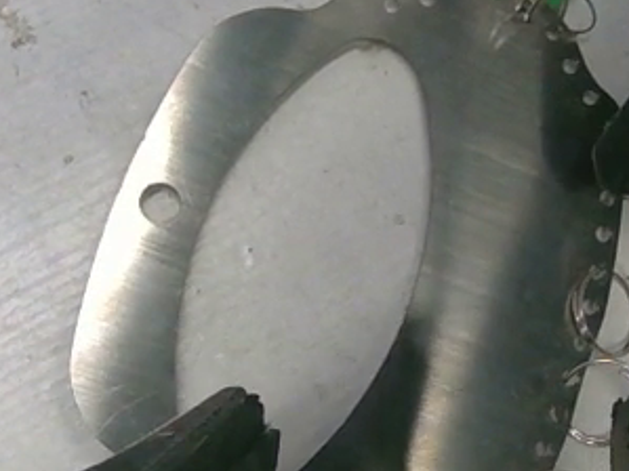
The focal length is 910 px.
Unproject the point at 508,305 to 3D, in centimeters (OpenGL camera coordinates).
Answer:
(4.9, -1.8, -22.7)

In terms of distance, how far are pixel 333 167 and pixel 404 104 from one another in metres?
0.025

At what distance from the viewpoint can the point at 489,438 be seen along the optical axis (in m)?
0.220

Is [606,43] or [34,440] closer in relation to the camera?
[34,440]

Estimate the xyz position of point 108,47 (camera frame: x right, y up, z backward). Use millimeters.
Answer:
(-46, 43, -223)

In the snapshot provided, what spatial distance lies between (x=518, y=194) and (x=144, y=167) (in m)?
0.092

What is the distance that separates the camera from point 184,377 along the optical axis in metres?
0.213

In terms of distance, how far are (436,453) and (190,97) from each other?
0.103 m

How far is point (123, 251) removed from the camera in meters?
0.216

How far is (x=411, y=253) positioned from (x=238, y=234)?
42mm

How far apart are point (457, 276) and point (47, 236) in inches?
3.76

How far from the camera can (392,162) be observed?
0.229 m

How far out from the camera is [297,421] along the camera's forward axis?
8.48 inches

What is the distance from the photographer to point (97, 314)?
21.3cm

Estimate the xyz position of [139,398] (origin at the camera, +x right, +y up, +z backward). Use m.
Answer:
(-0.038, -0.037, -0.211)

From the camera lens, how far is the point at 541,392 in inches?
8.81

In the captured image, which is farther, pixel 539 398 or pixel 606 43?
pixel 606 43

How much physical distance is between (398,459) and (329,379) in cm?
2.6

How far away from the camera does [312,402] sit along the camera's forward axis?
8.52 inches

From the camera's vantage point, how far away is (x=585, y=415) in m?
0.226

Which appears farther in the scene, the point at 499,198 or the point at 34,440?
the point at 499,198
